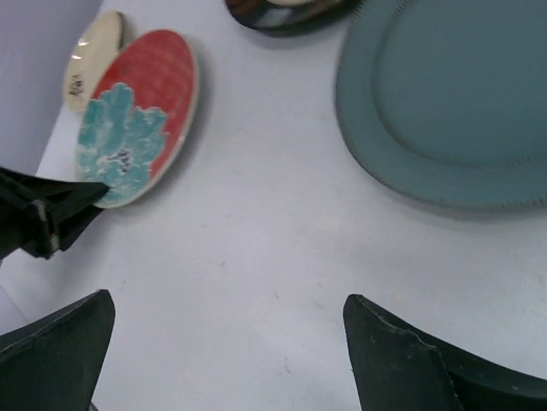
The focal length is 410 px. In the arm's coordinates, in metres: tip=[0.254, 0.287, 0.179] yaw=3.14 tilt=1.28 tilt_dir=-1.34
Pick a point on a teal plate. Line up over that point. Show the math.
Teal plate: pixel (458, 91)
Where the gripper would land: (384, 343)
Error right in the picture: about 0.070 m
Error up in the picture: about 0.152 m
Picture right, in the arm's axes = (cos(yaw), sin(yaw)) = (cos(3.14), sin(3.14)) = (-1.000, 0.002)
Picture up, in the arm's axes = (-sin(yaw), cos(yaw)) = (-0.002, -1.000)
Move = error right * picture right + error up * picture up = 0.070 * (-1.000, 0.002) + 0.152 * (-0.002, -1.000) = (-0.070, -0.152) m
New position = tip + move = (0.254, 0.287) + (-0.070, -0.152) = (0.184, 0.135) m
Distance to move = sqrt((-0.070)^2 + (-0.152)^2) = 0.167 m
Already lined up (within 0.02 m)? 0.167 >= 0.02, so no
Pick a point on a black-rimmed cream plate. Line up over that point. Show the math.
Black-rimmed cream plate: pixel (288, 18)
Where the gripper would land: (384, 343)
Error right in the picture: about -0.042 m
Error up in the picture: about 0.274 m
Picture right, in the arm's axes = (cos(yaw), sin(yaw)) = (cos(3.14), sin(3.14)) = (-1.000, 0.002)
Picture up, in the arm's axes = (-sin(yaw), cos(yaw)) = (-0.002, -1.000)
Move = error right * picture right + error up * picture up = -0.042 * (-1.000, 0.002) + 0.274 * (-0.002, -1.000) = (0.041, -0.274) m
New position = tip + move = (0.254, 0.287) + (0.041, -0.274) = (0.295, 0.013) m
Distance to move = sqrt(0.041^2 + (-0.274)^2) = 0.277 m
Already lined up (within 0.02 m)? 0.277 >= 0.02, so no
